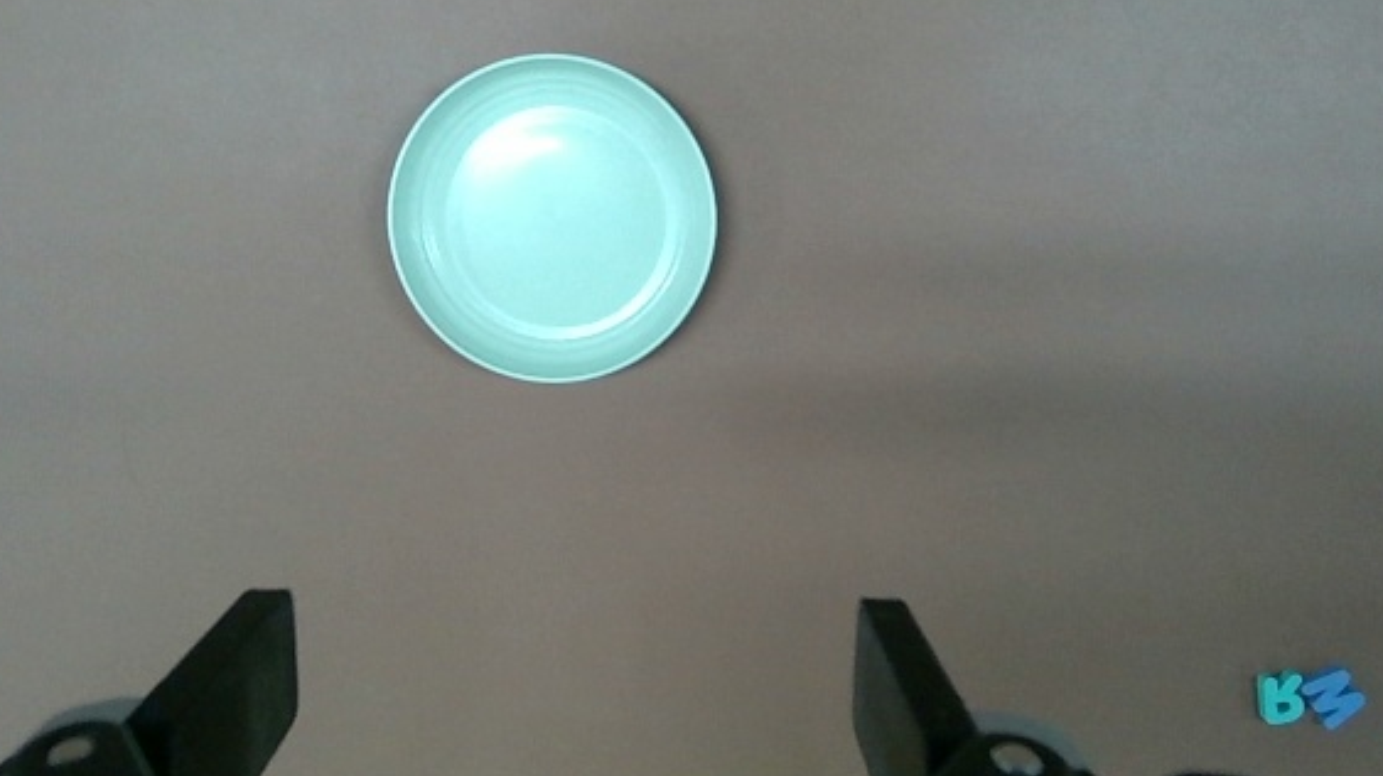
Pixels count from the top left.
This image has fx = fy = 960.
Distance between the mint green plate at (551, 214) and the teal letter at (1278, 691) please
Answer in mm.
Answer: 579
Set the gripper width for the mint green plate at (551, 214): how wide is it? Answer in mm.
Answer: 199
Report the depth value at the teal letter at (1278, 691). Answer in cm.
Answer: 63.2
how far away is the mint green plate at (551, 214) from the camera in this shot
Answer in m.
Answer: 0.596
